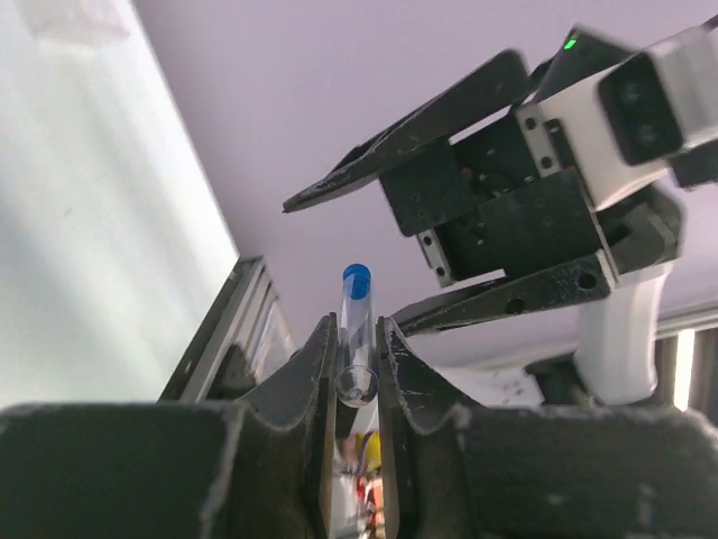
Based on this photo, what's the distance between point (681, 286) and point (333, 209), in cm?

58 centimetres

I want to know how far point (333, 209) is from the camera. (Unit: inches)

27 inches

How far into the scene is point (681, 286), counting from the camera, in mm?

714 millimetres

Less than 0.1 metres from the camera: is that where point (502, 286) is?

nope

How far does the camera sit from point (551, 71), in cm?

25 centimetres

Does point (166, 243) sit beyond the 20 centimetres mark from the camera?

yep

